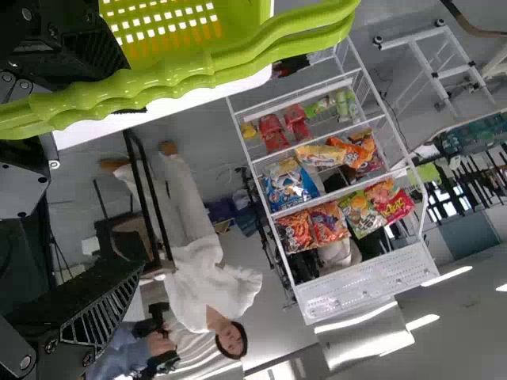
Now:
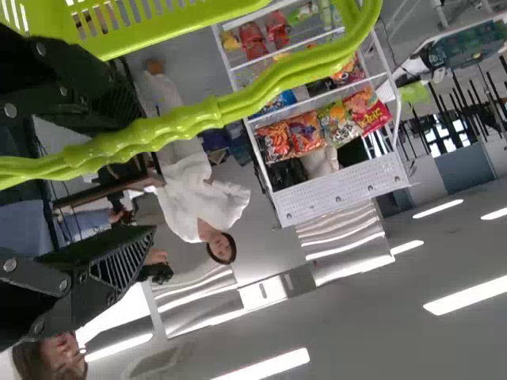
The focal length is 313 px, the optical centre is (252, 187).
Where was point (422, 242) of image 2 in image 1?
[438, 317]
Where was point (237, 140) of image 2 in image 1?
[243, 210]
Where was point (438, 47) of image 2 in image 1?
[450, 135]
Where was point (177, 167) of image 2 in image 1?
[188, 249]
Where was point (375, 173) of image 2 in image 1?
[402, 266]
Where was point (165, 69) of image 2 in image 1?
[178, 149]
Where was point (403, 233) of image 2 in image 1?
[416, 304]
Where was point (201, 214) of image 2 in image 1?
[211, 302]
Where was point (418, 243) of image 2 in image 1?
[434, 318]
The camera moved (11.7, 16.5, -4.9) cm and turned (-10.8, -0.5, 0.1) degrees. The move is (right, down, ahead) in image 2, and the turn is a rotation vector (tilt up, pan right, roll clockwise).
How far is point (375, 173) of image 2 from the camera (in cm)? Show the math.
Same point in image 1: (402, 266)
Lens distortion: small
Corrected for the turn = (402, 266) rotated by (10.8, 0.5, -0.1) degrees = (401, 205)
Parallax in y = 205 - 173 = 32 px
Pixels from centre = 205 - 187 = 18 px
Depth = (focal length * move down - pixels from centre * move ahead) / parallax = (313 * 16.5 - 18 * (-4.9)) / 32 = (5164.5 - (-88.2)) / 32 = 5252.7 / 32 = 164.1 cm
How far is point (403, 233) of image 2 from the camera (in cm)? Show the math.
Same point in image 1: (416, 304)
Lens distortion: small
Corrected for the turn = (416, 304) rotated by (10.8, 0.5, -0.1) degrees = (411, 241)
Parallax in x = 411 - 403 = 8 px, too small to triangulate
Estimated depth ≈ 611.1 cm
